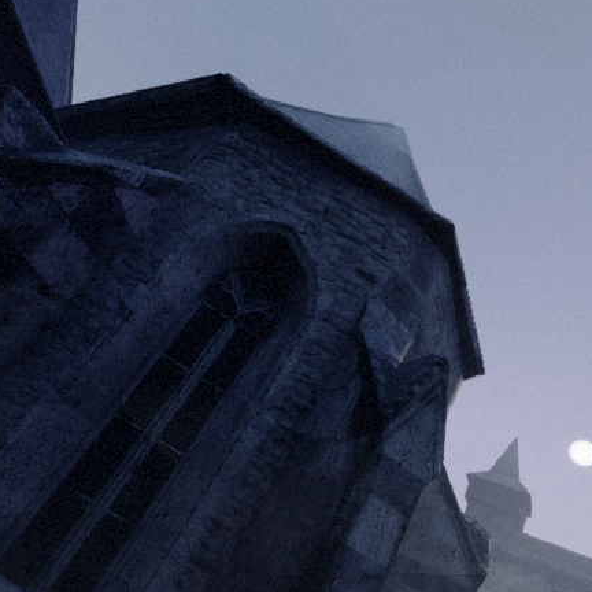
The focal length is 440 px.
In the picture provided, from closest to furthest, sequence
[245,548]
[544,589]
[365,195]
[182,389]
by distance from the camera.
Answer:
[245,548]
[182,389]
[365,195]
[544,589]

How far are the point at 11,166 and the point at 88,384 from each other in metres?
1.63

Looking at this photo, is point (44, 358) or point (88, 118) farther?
point (88, 118)

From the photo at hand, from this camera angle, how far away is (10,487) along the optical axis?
318cm

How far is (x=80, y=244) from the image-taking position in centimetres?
361

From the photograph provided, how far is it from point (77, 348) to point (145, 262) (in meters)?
0.94

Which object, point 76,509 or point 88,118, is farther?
point 88,118

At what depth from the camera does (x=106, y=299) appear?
12.4ft

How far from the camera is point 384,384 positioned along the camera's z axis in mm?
3183

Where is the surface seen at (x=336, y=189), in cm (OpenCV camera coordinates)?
(45, -111, 480)

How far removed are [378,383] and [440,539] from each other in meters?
3.34

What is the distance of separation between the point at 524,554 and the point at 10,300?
2140cm

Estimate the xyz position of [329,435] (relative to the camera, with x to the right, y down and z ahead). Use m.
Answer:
(0.26, 1.03, 3.14)

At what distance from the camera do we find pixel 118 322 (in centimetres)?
371

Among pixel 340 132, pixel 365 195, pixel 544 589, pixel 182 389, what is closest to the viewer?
pixel 182 389

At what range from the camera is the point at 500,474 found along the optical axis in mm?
30615

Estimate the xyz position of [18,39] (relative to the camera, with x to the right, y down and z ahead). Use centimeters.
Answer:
(-323, -298, 573)

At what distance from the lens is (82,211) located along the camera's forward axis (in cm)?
353

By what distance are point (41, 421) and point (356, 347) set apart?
2530 millimetres

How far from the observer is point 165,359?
4.08m

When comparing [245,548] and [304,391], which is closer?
[245,548]

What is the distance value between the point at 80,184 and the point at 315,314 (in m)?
2.12

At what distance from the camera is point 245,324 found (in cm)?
444
